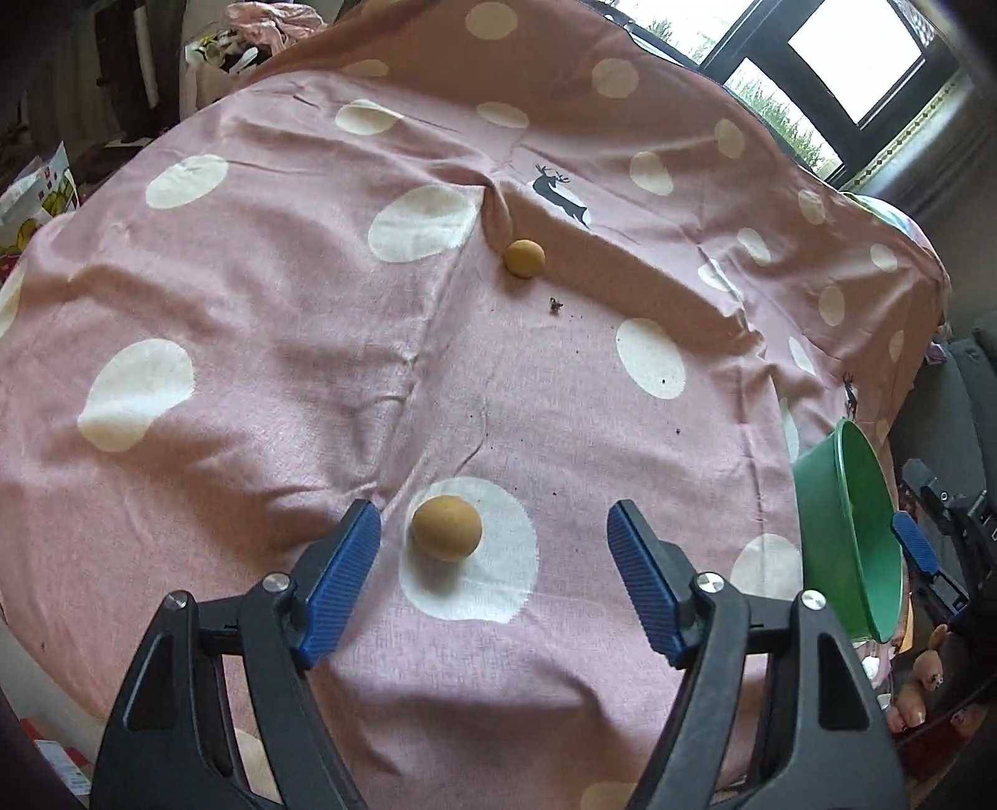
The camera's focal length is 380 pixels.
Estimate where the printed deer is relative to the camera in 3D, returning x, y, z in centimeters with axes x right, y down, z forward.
(4.3, -21.1, 31.5)
